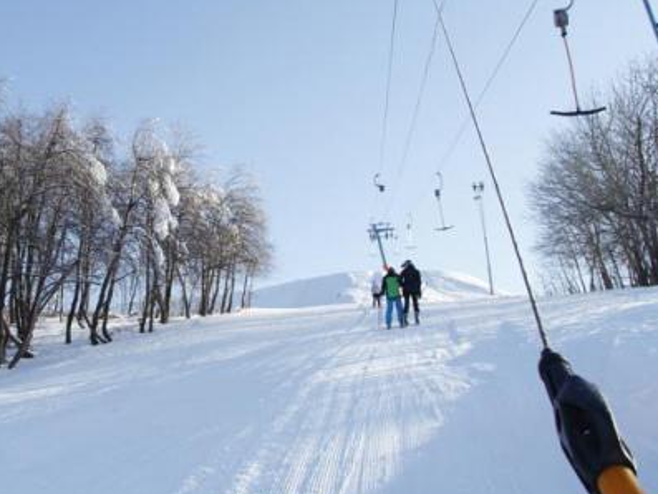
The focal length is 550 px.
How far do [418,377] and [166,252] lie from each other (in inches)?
1009

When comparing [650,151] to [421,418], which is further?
[650,151]

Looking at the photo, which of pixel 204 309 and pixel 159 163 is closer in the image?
pixel 159 163

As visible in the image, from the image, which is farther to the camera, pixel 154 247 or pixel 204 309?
pixel 204 309

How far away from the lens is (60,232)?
931 inches

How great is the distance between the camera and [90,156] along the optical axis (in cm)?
2233

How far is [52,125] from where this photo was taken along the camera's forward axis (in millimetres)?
21494

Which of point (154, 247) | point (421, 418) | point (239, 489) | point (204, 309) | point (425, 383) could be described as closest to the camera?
point (239, 489)

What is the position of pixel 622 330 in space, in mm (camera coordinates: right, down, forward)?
(4498, 1295, 9775)

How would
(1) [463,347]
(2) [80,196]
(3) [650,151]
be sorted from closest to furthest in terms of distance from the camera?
(1) [463,347], (2) [80,196], (3) [650,151]

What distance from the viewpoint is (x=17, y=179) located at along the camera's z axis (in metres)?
21.0

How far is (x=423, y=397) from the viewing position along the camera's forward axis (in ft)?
26.7

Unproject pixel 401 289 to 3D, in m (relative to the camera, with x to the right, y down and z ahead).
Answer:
(2.31, 1.40, 19.47)

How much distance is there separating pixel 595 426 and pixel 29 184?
2425 centimetres

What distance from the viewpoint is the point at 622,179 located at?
36295mm

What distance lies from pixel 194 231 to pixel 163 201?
28.5 ft

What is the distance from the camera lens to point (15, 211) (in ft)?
69.2

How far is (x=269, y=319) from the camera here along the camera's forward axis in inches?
1275

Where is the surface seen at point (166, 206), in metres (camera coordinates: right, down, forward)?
(-8.42, -2.09, 27.53)

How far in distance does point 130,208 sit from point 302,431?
74.2 feet

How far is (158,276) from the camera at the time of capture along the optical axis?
29.4 metres

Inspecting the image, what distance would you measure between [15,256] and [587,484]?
25826 millimetres

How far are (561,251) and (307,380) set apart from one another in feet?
146
